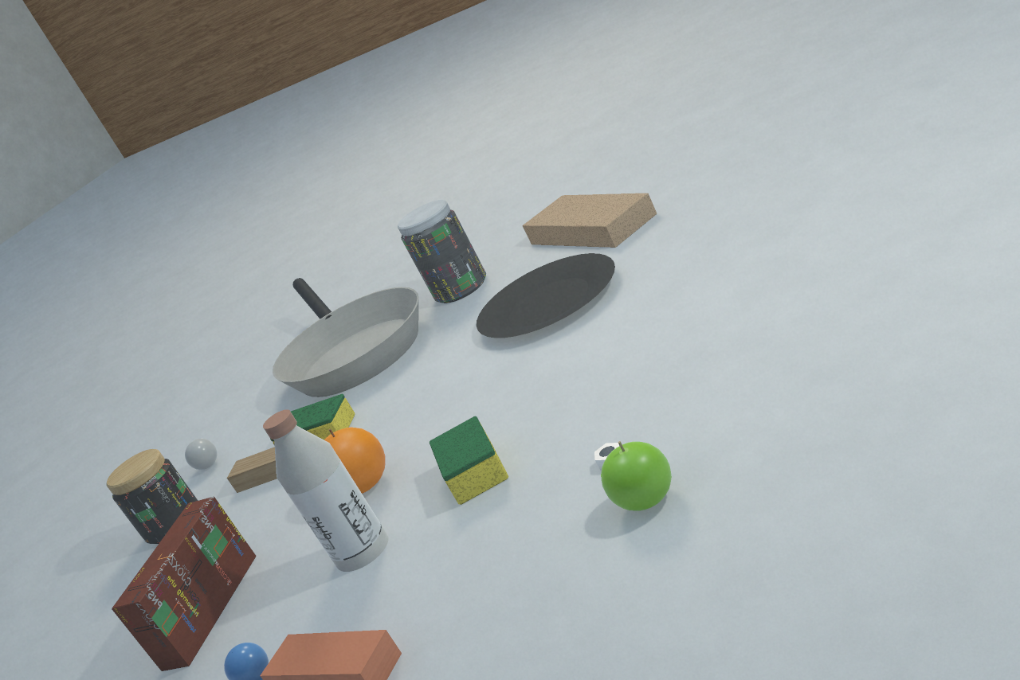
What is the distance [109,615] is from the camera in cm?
122.6

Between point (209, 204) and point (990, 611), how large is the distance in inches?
112.03

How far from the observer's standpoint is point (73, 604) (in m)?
1.29

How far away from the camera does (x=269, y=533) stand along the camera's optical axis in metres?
1.22

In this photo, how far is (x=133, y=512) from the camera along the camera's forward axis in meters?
1.30

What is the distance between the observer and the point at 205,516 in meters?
1.14

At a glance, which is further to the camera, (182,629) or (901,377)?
(182,629)

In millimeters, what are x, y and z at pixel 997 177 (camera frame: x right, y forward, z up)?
(538, 1175, 179)

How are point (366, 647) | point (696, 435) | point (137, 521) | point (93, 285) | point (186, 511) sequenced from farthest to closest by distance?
point (93, 285), point (137, 521), point (186, 511), point (696, 435), point (366, 647)

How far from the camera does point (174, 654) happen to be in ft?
3.45

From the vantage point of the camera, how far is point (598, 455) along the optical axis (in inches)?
40.46

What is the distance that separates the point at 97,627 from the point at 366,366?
46.9 cm

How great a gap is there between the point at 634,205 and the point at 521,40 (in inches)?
73.18

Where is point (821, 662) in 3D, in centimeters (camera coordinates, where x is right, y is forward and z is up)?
(20.9, 71.4, -21.6)

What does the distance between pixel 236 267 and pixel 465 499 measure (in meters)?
1.45

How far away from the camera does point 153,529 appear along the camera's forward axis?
1.31 m

